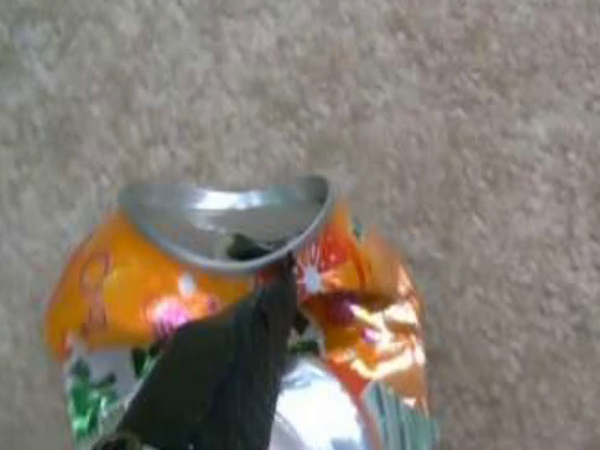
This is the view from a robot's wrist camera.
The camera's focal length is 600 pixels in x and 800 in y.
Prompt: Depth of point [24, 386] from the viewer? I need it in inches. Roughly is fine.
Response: 7 inches.

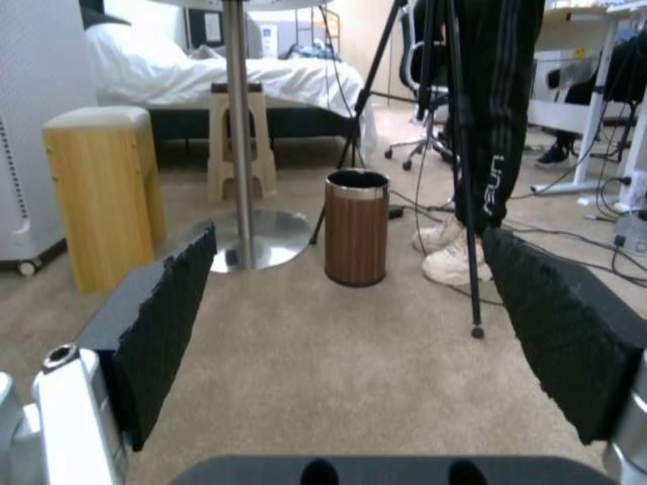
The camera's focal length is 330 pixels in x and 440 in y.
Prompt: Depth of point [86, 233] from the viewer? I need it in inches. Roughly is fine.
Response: 40 inches.

